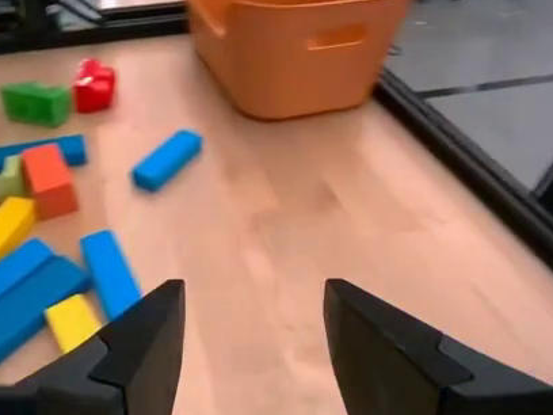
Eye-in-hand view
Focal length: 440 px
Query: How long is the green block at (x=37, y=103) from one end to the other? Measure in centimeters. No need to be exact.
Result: approx. 7 cm
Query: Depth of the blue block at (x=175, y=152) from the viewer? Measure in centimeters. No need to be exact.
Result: approx. 39 cm
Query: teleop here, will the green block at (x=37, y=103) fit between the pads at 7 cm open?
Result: yes
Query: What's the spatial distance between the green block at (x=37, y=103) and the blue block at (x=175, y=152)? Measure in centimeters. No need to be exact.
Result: approx. 16 cm
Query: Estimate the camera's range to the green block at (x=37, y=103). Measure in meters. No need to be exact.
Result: approx. 0.43 m
